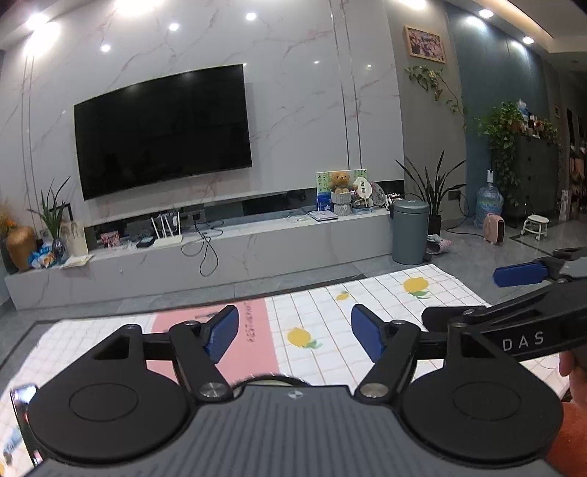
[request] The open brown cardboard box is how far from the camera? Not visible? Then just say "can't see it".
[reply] can't see it
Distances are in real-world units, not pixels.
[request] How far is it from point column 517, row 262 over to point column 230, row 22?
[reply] The straight-line distance between point column 517, row 262 and point column 230, row 22 is 2.65 m.
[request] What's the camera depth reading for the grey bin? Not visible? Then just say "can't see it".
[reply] In camera coordinates, the grey bin has a depth of 1.65 m.
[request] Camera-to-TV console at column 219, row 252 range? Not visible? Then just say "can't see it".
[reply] The camera depth at the TV console at column 219, row 252 is 1.63 m.
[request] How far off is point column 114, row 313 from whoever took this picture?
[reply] Seen from the camera, point column 114, row 313 lies at a depth of 1.40 m.
